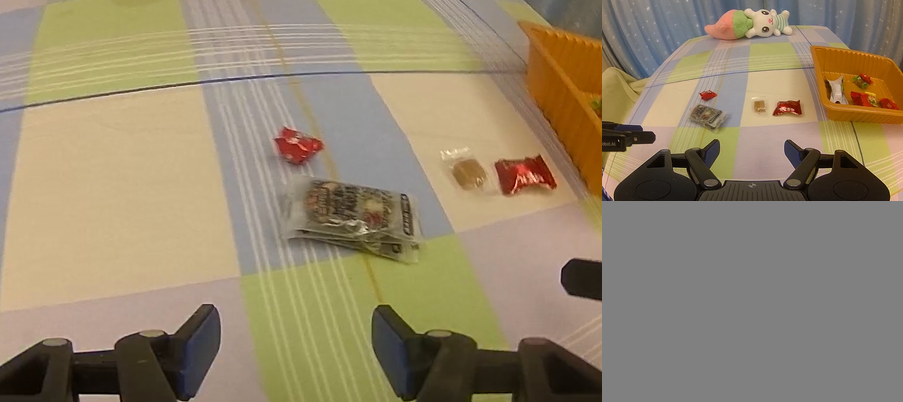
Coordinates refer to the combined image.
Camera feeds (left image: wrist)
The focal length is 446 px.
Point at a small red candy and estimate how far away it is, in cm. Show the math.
Pixel: (296, 144)
Edges: (274, 139), (315, 155)
Apparent size = √((315 - 274)² + (155 - 139)²) = 44 px
Actual size ≈ 3.1 cm
Depth = focal length × actual size / apparent size = 446 × 3.1 / 44 = 31.4 cm
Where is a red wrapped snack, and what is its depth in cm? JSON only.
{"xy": [523, 176], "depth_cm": 31.8}
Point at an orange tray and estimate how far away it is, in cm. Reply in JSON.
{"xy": [565, 115], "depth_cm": 35.5}
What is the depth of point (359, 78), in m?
0.377
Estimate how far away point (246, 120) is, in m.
0.325
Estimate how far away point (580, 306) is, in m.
0.268
